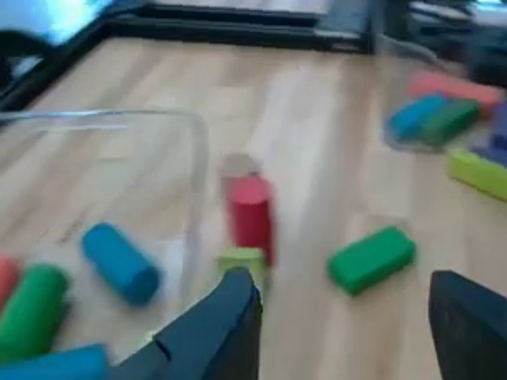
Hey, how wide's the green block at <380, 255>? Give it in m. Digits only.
0.032
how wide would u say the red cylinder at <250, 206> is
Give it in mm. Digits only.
28
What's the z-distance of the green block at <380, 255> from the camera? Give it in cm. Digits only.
37.8
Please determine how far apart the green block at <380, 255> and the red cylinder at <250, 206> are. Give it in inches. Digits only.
3.8
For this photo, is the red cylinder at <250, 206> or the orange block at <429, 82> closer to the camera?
red cylinder
